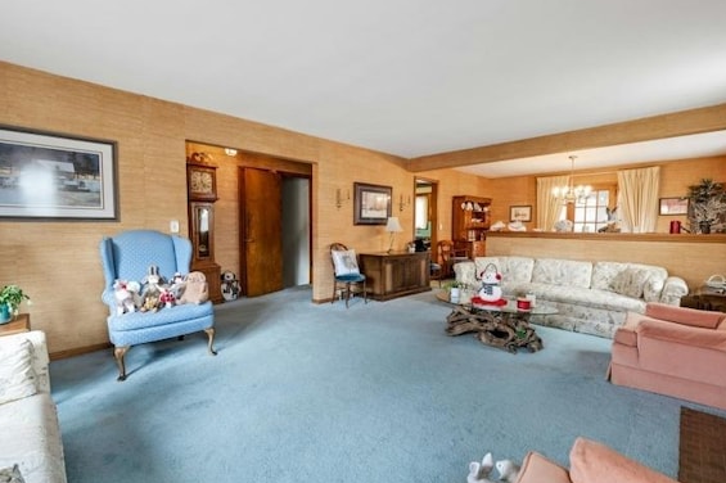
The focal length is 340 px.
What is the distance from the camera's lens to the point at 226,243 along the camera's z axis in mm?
5692

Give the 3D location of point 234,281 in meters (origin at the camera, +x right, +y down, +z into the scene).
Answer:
(-2.15, 0.68, 5.65)

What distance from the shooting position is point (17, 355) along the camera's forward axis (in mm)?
1602

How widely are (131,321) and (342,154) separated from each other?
3926 mm

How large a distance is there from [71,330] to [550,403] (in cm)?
414

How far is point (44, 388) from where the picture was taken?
176cm

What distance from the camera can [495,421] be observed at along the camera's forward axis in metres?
2.22

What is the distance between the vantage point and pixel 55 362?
9.81ft

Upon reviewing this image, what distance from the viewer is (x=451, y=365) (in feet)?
10.1

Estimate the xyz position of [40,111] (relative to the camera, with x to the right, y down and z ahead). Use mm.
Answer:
(-2830, -1141, 2920)

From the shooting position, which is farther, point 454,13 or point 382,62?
point 382,62

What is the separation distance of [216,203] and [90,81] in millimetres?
2562

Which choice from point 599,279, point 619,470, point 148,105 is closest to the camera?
point 619,470

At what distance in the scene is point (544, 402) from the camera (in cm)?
247

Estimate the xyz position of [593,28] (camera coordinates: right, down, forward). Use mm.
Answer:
(1532, -1419, 2388)

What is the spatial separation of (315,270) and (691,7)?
4600 mm

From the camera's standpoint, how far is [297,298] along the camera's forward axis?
5.75m

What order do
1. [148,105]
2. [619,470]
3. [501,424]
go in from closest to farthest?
1. [619,470]
2. [501,424]
3. [148,105]

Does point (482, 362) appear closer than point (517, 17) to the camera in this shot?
No

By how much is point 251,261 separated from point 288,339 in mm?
2564

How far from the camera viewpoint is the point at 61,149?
301 cm

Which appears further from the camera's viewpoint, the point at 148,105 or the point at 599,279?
the point at 599,279

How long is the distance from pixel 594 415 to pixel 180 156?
174 inches
